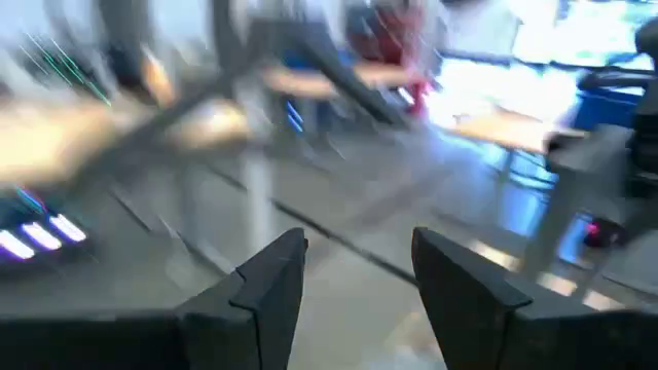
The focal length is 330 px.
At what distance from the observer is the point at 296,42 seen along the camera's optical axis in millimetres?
387

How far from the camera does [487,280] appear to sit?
0.070 m

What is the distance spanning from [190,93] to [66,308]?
191.4 centimetres

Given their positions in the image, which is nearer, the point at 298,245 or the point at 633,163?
the point at 298,245

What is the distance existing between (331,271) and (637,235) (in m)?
1.735

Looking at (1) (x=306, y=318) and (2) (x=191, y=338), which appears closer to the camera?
(2) (x=191, y=338)

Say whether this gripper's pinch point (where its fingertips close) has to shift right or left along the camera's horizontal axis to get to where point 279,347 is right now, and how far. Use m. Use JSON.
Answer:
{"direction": "left", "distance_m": 0.022}

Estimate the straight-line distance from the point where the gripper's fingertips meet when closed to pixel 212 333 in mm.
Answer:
73

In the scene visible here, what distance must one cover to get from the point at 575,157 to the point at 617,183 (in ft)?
0.140

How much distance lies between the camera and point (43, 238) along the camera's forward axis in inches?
74.39

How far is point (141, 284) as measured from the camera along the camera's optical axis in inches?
72.04

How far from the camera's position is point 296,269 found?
86mm

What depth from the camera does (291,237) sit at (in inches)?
3.72

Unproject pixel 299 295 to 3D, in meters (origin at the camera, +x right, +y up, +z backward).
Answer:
(-0.009, -0.031, -0.095)

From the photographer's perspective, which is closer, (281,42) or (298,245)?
(298,245)

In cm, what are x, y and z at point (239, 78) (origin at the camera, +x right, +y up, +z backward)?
(-10.1, 11.9, -36.2)

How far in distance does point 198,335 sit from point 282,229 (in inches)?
91.08

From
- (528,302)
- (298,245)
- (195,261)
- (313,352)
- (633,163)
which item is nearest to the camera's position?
(528,302)

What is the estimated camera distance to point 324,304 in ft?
5.620

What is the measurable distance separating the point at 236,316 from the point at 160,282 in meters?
2.092

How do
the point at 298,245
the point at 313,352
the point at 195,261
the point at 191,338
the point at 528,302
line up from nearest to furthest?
1. the point at 191,338
2. the point at 528,302
3. the point at 298,245
4. the point at 313,352
5. the point at 195,261

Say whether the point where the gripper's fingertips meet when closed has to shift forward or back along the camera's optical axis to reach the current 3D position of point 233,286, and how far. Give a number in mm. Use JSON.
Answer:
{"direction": "back", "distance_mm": 43}

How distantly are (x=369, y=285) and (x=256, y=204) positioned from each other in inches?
57.46

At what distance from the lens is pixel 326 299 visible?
68.93 inches

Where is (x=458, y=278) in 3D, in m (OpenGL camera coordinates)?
(0.029, -0.021, -0.076)

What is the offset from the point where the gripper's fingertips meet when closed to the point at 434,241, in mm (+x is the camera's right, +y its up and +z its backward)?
(19, 4, 17)

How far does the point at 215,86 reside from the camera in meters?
0.338
